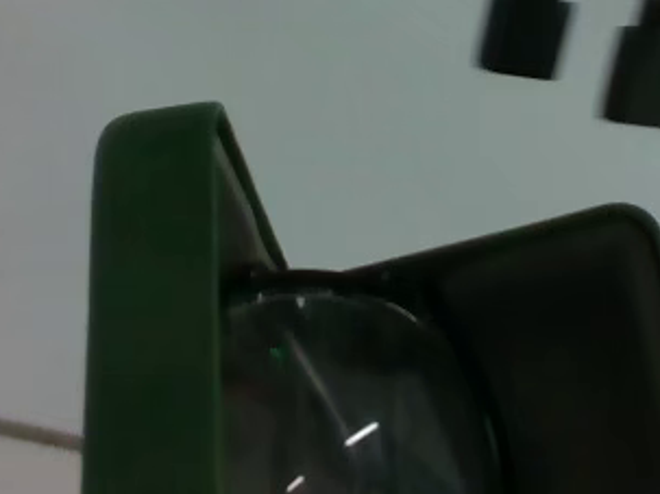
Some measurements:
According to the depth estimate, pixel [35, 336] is 45.3 centimetres from the camera.
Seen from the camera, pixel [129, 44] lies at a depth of 52.4 centimetres.
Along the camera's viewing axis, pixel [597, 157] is 53.6 centimetres out.
